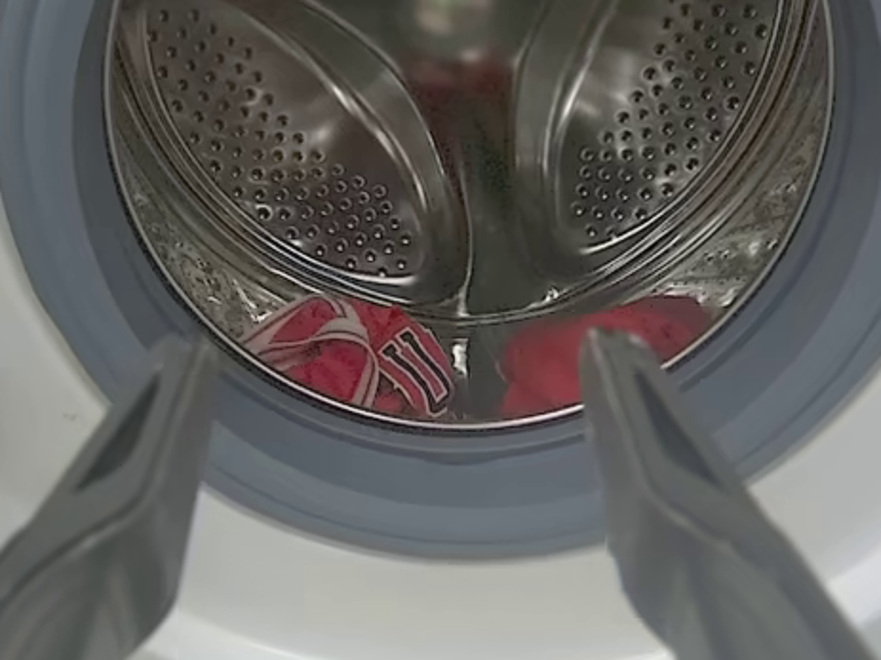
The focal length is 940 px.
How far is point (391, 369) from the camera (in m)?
0.577
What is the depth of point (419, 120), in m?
0.727
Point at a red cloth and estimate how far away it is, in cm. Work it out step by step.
Position in the image: (341, 345)
Endpoints: (262, 325), (454, 379)
Size in the image = sqrt((454 - 262)^2 + (379 - 325)^2) = 199 px
True size ≈ 12.5 cm
Distance = focal length * true size / size in the image = 940 * 12.5 / 199 = 59.0 cm
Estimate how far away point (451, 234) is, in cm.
77.4
